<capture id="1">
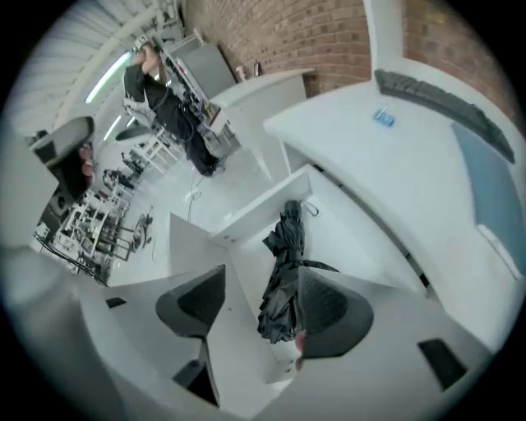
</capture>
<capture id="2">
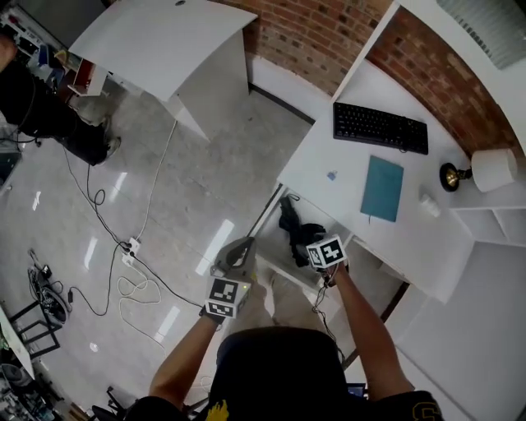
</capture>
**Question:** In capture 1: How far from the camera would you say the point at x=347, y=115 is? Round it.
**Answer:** Roughly 14 cm.

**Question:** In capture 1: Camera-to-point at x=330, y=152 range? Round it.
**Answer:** Roughly 12 cm.

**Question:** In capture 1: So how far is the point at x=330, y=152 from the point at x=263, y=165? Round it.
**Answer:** Roughly 96 cm.

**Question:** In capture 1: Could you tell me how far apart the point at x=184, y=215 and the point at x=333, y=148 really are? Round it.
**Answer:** Roughly 165 cm.

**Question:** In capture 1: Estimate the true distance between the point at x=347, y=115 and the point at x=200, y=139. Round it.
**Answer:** Roughly 143 cm.

